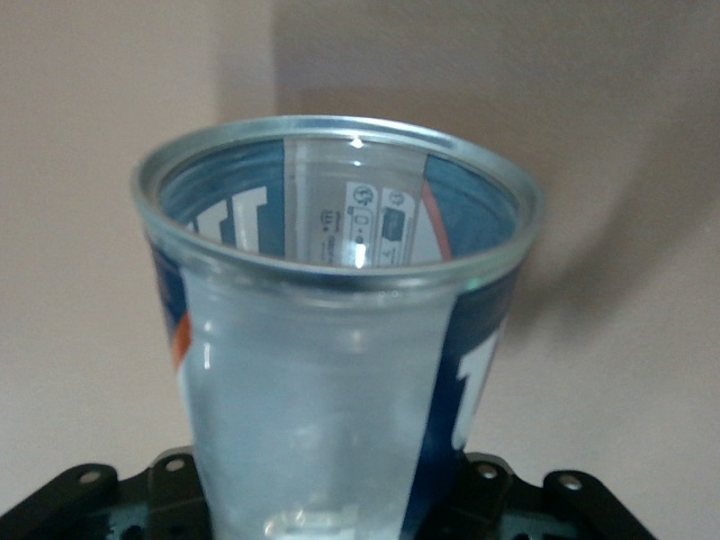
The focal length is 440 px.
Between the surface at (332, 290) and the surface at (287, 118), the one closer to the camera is the surface at (332, 290).
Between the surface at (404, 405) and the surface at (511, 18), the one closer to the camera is the surface at (404, 405).
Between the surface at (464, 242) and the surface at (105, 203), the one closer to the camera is the surface at (464, 242).
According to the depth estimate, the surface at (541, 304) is 15.0 centimetres from the camera.
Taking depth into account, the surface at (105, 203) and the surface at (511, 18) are 15.1 centimetres apart.
